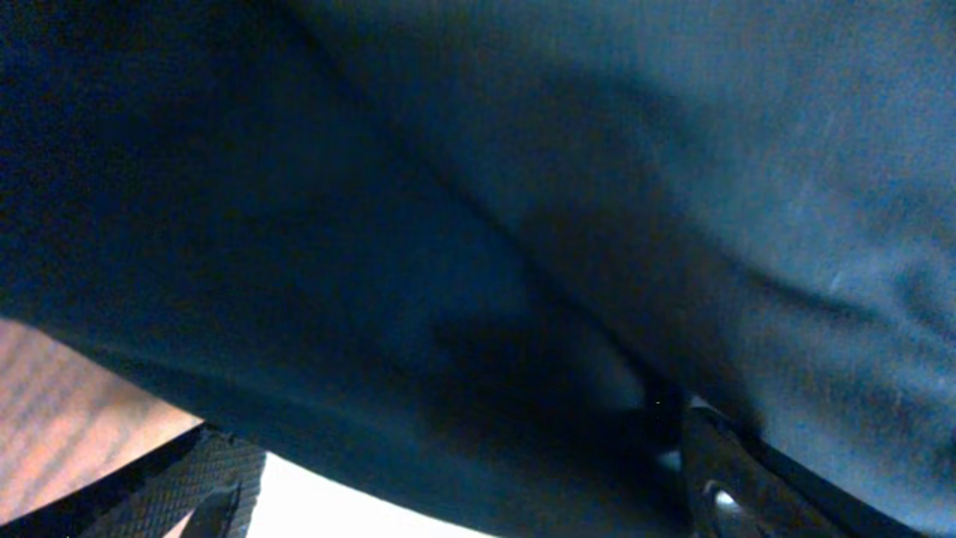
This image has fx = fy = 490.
**To line the tool tip up with the dark fabric seen at x=363, y=203, do you move up or down in the image?**
Up

**How far must the arm move sideways so the gripper is aligned with the dark fabric seen at x=363, y=203? No need to be exact.**
Left 2 cm

